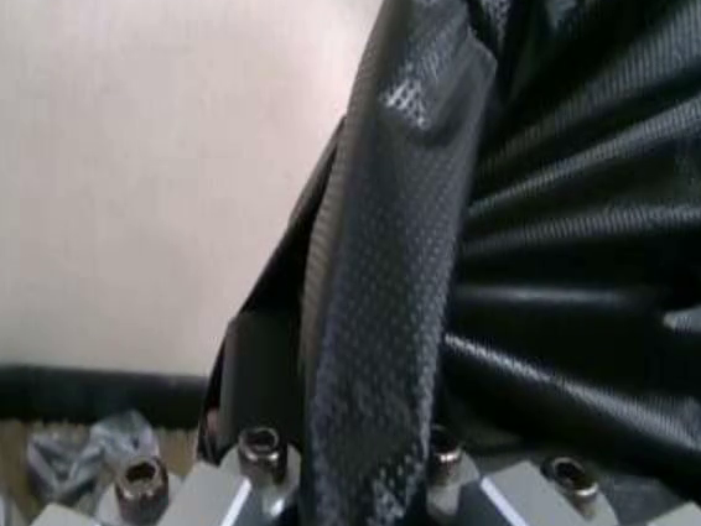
The distance from the surface at (x=188, y=263) to the surface at (x=419, y=519) is 36.5 cm.
The surface at (x=424, y=468) is at a depth of 9.8 cm.
From the viewpoint of this photo, the surface at (x=256, y=3) is 34.2 cm away.
The surface at (x=694, y=67) is at a depth of 15.1 cm.
From the lens, the surface at (x=188, y=263) is about 43.7 cm away.
The surface at (x=419, y=519) appears at a camera distance of 9.8 cm.
Relative to the camera, the surface at (x=188, y=423) sits at a depth of 53.5 cm.
The surface at (x=343, y=425) sits 9.8 cm from the camera.
